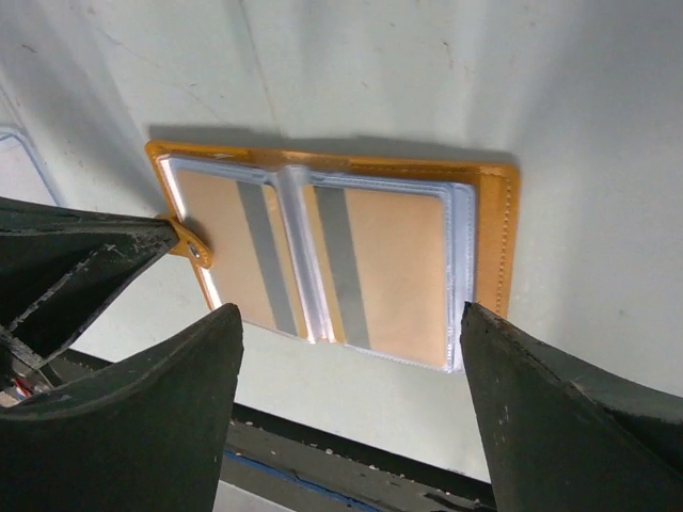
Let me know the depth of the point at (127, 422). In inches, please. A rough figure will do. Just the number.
3
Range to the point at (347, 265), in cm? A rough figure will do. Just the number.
19
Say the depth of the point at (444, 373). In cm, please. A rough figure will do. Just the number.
22
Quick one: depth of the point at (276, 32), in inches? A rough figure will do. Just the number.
6
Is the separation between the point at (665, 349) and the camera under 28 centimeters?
Yes
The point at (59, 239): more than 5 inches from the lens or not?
Yes
